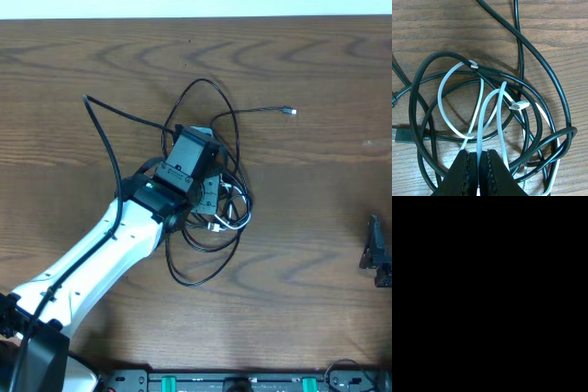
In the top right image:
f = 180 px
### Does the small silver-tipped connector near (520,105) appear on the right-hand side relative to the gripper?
yes

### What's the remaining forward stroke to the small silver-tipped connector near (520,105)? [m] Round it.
about 0.08 metres

